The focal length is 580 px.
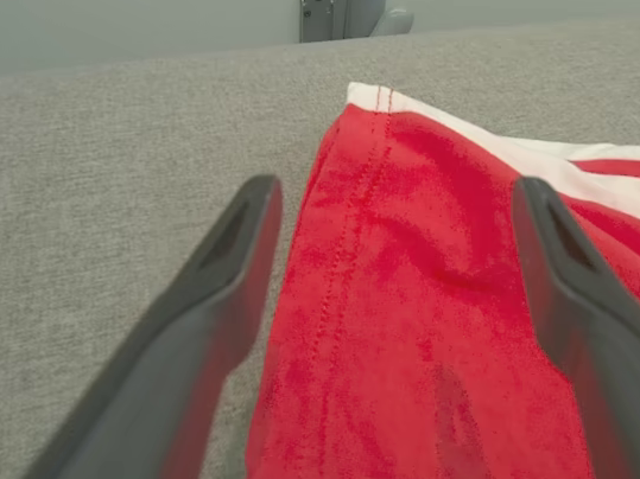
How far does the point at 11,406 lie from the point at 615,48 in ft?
1.045

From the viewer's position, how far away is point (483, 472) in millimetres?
140

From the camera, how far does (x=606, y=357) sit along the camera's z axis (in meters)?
0.071

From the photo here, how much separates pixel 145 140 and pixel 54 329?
82 mm

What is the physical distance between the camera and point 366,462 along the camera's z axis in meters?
0.141

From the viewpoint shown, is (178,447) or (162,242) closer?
(178,447)

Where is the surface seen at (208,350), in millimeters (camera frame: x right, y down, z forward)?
(-14, 14, 78)

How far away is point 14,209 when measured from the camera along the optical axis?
0.665 feet

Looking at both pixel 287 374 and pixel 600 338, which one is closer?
pixel 600 338

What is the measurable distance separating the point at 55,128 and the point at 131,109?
29 millimetres

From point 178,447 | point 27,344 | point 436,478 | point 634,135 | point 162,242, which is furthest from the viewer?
point 634,135

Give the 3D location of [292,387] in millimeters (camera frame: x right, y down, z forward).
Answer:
(-6, 35, 148)

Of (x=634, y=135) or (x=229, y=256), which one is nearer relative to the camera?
(x=229, y=256)

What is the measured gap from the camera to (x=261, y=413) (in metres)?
0.145

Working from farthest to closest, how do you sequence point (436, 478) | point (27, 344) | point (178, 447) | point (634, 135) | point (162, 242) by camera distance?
point (634, 135), point (162, 242), point (27, 344), point (436, 478), point (178, 447)

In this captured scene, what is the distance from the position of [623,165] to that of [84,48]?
50.1 cm

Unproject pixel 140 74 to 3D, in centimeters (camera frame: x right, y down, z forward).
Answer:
(-7.9, -7.4, 25.9)

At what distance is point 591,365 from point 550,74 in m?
0.242

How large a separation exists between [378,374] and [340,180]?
0.197ft

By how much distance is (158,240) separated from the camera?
196mm

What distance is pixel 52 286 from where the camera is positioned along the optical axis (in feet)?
0.604

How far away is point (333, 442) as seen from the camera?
5.64 inches

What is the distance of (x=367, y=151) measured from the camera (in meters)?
0.188
